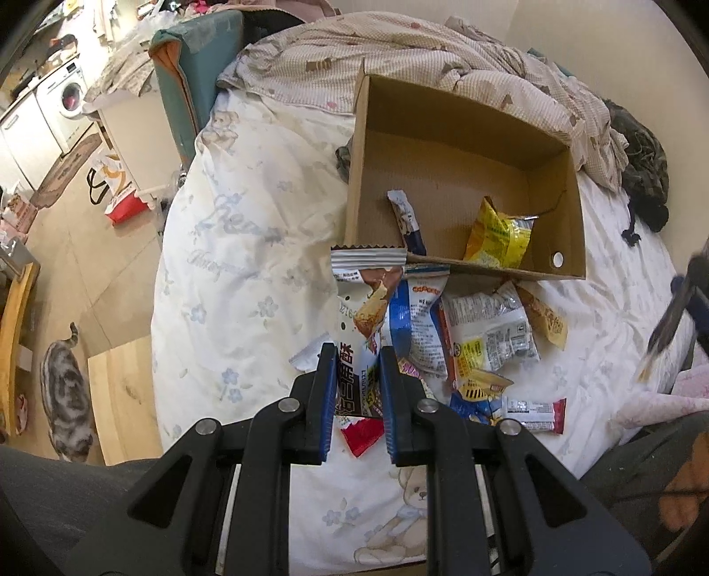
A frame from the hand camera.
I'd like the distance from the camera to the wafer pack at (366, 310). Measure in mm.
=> About 105 millimetres from the camera.
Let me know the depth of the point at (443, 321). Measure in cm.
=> It's about 26.1 centimetres away.
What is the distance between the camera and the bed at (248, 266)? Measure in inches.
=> 10.8 inches from the camera.
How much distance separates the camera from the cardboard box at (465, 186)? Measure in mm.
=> Maybe 325 millimetres.
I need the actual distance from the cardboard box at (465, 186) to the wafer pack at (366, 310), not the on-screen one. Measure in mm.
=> Roughly 296 millimetres in a straight line.
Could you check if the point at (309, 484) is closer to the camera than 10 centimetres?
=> no
